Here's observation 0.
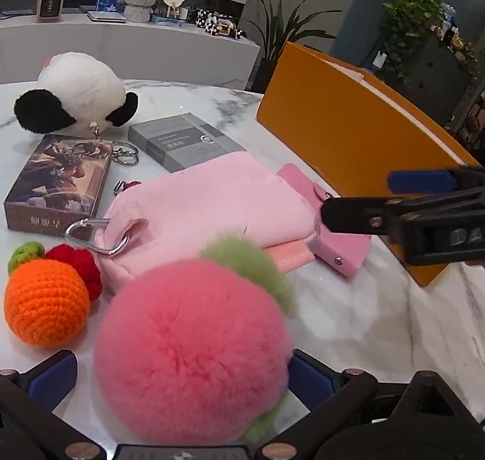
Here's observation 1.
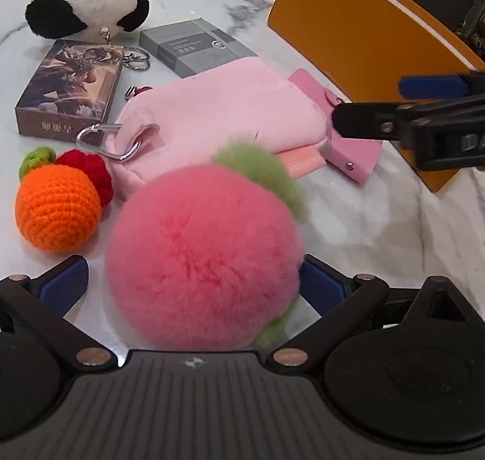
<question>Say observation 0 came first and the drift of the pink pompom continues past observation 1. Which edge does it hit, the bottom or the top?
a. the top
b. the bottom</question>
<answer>a</answer>
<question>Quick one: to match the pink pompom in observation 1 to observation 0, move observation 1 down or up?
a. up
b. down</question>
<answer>b</answer>
